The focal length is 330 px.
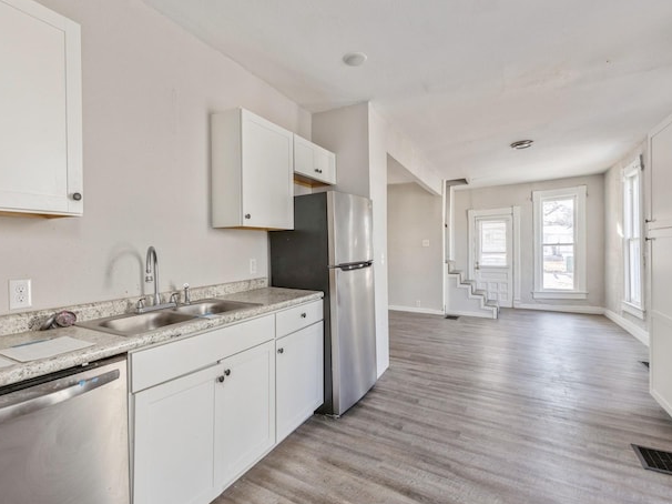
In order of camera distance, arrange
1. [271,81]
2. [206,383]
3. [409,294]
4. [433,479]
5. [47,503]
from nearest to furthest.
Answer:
[47,503], [206,383], [433,479], [271,81], [409,294]

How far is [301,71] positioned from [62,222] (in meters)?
1.92

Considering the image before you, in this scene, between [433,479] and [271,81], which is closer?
[433,479]

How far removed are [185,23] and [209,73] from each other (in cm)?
30

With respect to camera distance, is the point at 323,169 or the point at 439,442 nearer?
the point at 439,442

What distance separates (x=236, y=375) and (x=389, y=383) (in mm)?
1843

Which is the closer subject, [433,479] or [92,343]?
[92,343]

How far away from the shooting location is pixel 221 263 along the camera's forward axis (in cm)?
242

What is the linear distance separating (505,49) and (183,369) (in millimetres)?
2795

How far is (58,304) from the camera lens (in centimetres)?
157

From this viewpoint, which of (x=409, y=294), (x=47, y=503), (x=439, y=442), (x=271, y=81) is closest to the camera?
(x=47, y=503)

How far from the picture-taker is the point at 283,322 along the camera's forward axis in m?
2.13

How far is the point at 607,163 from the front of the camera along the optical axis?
17.7ft

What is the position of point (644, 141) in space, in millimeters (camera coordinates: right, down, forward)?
(3977, -1421, 4216)

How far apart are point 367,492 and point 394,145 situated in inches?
127

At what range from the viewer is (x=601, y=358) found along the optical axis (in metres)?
3.86

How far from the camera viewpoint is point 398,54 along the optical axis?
2.37 metres

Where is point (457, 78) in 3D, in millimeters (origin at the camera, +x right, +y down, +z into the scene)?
(994, -1421, 2694)

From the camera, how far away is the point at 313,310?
246 cm

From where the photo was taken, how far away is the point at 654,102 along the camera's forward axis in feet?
10.3

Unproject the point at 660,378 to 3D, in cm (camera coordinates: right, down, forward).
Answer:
(251, 97, 256)

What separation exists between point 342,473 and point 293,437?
0.49 m

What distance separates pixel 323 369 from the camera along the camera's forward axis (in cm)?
259
